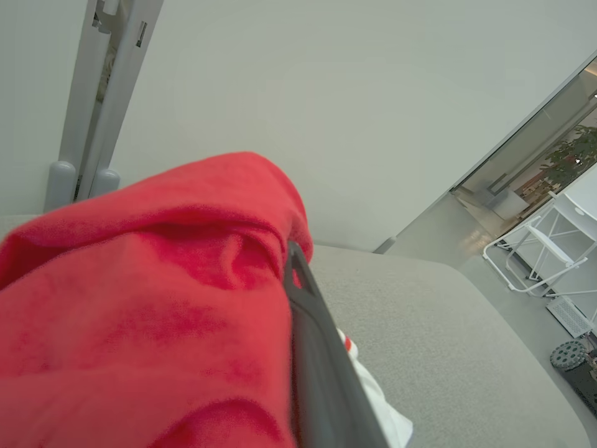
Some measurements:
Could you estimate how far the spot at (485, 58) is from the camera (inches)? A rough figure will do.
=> Approx. 23 in
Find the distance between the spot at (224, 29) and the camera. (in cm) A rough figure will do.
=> Approx. 41 cm
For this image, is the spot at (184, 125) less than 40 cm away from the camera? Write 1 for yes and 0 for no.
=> 0
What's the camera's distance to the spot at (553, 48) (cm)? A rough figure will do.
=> Approx. 63 cm
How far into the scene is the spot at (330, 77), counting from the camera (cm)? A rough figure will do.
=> Approx. 51 cm
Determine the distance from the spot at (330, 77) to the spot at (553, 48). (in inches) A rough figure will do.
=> Approx. 19 in
